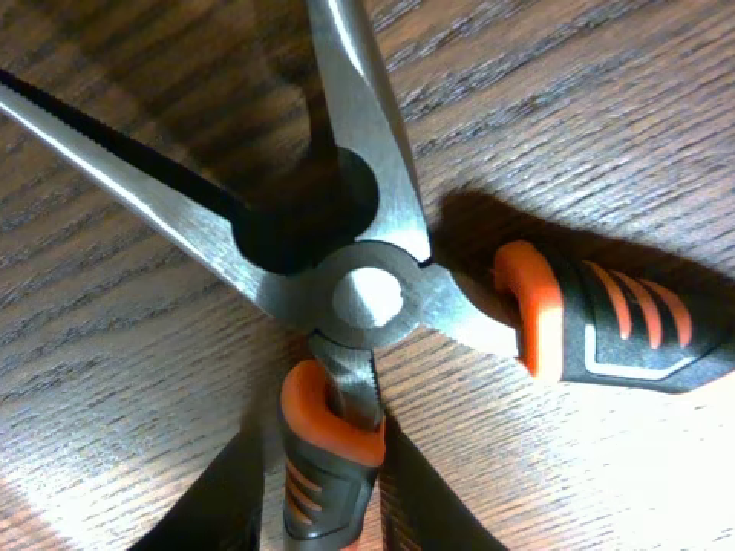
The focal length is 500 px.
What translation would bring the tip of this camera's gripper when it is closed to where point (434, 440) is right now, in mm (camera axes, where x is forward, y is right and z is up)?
(3, 22, 3)

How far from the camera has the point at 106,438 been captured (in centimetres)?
9.1

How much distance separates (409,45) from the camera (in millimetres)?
65

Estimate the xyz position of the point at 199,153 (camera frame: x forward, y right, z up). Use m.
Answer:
(0.069, -0.024, 0.017)

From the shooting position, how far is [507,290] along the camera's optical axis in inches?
2.90

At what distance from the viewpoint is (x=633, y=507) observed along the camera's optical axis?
110 mm

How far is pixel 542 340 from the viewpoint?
0.07 metres

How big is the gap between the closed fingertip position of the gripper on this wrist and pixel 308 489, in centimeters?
1.7

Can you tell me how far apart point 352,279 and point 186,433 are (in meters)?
0.05

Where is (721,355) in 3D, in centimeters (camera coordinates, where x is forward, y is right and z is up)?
(7.1, 4.8, -1.1)

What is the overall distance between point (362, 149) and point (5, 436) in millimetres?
89

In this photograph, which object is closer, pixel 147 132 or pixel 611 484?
pixel 147 132

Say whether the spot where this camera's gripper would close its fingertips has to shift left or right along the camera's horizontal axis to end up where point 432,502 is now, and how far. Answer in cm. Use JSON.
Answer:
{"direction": "right", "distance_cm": 1.8}

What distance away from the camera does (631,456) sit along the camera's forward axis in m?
0.10

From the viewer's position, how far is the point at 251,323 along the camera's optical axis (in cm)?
8.2

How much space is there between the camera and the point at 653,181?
7.7 cm

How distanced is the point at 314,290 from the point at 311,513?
0.04 m

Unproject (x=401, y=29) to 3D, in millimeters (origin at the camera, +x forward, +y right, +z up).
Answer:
(64, 4, 32)

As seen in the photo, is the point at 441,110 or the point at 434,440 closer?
the point at 441,110

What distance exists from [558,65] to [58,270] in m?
0.08

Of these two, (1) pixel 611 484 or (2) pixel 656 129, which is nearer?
(2) pixel 656 129

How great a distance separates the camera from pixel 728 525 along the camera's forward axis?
0.378 ft

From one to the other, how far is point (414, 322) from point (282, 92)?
0.117ft
